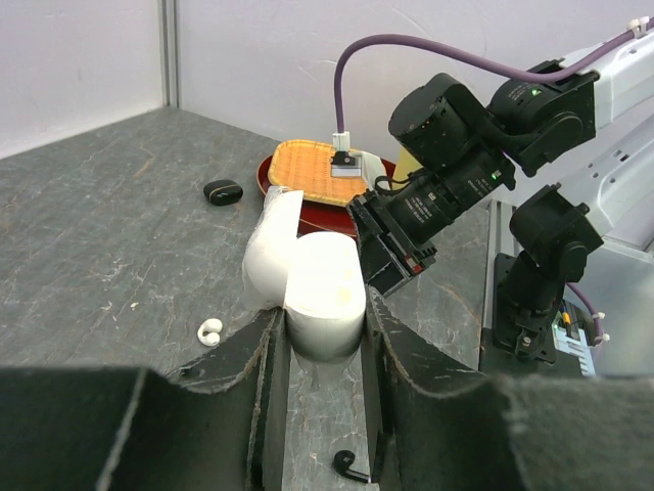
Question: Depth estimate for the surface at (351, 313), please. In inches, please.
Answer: around 4.4 in

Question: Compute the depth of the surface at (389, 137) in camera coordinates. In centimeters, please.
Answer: around 77.3 cm

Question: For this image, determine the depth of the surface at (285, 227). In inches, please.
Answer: around 4.9 in

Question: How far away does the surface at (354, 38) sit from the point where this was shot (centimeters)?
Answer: around 71.4 cm

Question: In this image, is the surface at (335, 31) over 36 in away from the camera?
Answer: nope

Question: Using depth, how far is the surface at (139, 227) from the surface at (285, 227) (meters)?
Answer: around 0.448 m

